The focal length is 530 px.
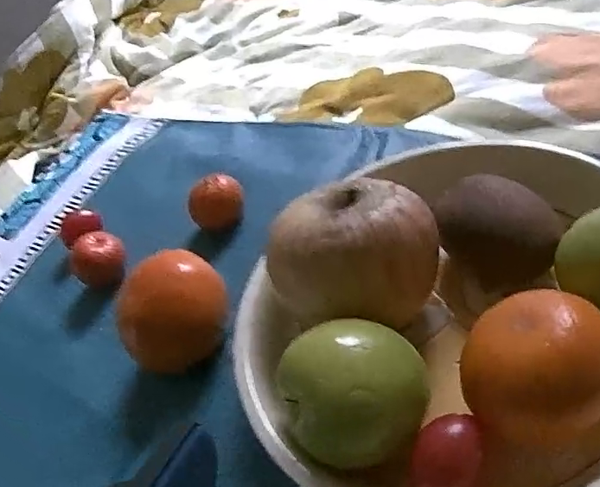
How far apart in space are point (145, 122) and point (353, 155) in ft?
0.858

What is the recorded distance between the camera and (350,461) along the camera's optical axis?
6.55 inches

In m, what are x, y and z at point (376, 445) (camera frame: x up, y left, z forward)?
(-0.066, -0.023, 0.163)

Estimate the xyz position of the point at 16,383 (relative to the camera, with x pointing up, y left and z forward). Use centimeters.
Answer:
(-8.7, 19.4, 31.0)

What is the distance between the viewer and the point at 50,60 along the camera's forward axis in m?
1.082

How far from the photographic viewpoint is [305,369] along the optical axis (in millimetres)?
176

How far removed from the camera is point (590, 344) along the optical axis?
14.7 centimetres

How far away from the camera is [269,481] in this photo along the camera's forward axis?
0.208m

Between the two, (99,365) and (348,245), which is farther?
(99,365)

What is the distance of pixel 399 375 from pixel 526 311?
0.048 metres

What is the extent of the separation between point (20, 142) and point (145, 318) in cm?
107.7

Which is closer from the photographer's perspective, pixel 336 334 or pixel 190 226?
pixel 336 334

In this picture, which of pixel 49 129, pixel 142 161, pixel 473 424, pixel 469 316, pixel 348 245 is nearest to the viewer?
pixel 473 424

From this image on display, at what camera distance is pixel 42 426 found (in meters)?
0.275

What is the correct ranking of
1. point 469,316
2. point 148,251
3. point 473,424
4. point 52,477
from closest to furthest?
point 473,424
point 469,316
point 52,477
point 148,251

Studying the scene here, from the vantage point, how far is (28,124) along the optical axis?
1.101 m

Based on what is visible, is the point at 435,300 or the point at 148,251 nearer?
the point at 435,300

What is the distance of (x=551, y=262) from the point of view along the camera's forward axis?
206mm

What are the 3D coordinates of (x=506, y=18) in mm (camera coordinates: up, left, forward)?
(409, -344, 829)

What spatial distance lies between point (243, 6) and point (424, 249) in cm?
115.8

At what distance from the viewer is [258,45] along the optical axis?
105.8cm

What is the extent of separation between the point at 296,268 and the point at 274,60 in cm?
87.3

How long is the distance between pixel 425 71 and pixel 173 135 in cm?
45.0
